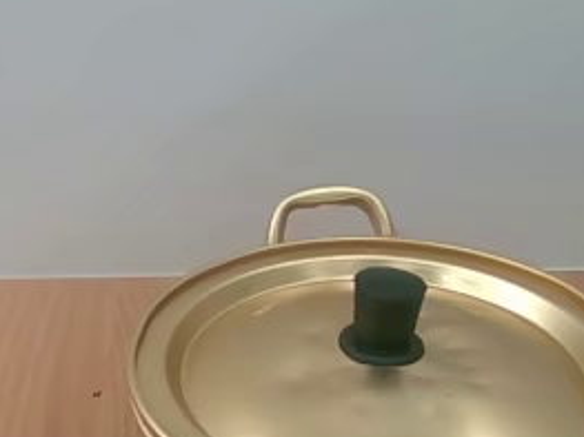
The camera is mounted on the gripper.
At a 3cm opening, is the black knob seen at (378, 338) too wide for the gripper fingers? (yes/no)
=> No
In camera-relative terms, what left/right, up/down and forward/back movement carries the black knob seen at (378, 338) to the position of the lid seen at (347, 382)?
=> Left: 1.1cm, then down: 1.4cm, then back: 0.5cm
